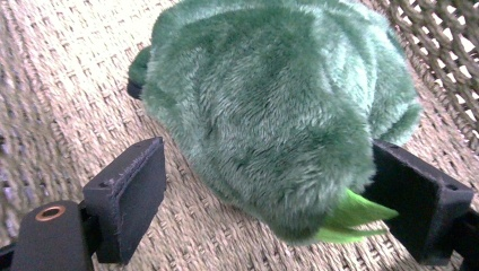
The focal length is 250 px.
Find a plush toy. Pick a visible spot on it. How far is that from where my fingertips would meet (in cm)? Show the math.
Where the fingertips would meet: pixel (260, 151), depth ≈ 11.4 cm
Plush toy: pixel (271, 81), depth ≈ 9.6 cm
Forward = object depth - fingertip depth = 9.6 - 11.4 = -1.8 cm
Right of the fingertips ≈ 0.3 cm
Down from the fingertips ≈ -2.9 cm
Total distance = √(forward² + right² + down²) = √((-1.8)² + 0.3² + (-2.9)²) = 3.4 cm
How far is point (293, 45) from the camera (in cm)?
9.7
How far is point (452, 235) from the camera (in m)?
0.065
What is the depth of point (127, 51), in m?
0.183
